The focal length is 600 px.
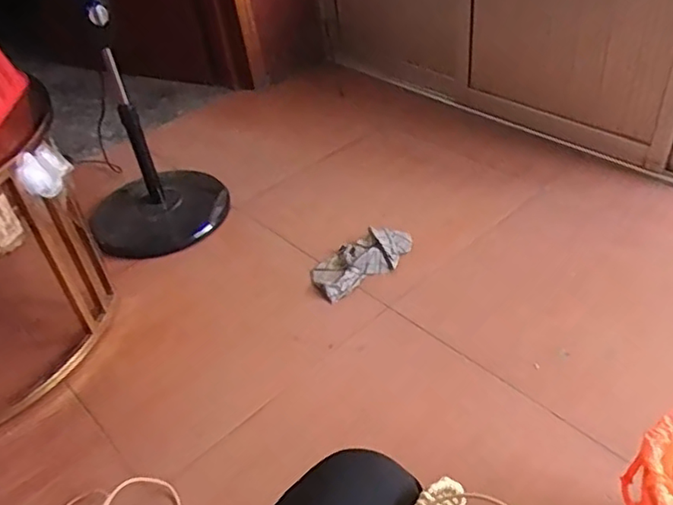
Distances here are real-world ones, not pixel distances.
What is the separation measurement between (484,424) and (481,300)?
0.339m

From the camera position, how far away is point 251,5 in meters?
2.118

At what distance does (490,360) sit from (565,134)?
2.937 ft

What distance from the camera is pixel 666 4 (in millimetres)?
1332

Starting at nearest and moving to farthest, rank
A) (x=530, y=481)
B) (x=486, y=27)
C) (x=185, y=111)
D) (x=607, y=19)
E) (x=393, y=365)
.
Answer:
(x=530, y=481) → (x=393, y=365) → (x=607, y=19) → (x=486, y=27) → (x=185, y=111)

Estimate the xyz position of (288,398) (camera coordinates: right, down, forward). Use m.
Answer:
(-0.091, 0.280, 1.147)

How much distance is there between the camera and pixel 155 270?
1459 mm

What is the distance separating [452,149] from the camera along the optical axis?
71.46 inches

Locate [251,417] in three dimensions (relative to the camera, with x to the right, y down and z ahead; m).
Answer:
(-0.158, 0.309, 1.117)

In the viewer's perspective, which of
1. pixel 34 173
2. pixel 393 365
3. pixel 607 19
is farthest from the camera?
pixel 607 19

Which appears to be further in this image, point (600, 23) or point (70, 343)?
point (600, 23)

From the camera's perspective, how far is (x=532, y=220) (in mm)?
1510

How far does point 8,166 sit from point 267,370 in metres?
0.587

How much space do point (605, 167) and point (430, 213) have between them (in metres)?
0.526

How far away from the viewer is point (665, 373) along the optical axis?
43.10 inches

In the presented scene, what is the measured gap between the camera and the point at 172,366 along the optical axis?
4.090ft

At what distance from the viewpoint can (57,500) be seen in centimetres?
101.2

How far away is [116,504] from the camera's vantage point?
975 mm

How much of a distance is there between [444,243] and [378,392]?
0.469m

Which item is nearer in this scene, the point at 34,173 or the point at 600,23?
the point at 34,173

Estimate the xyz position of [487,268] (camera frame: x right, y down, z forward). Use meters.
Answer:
(0.349, 0.037, 1.372)

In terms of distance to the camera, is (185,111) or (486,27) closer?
(486,27)

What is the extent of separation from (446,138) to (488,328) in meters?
0.823
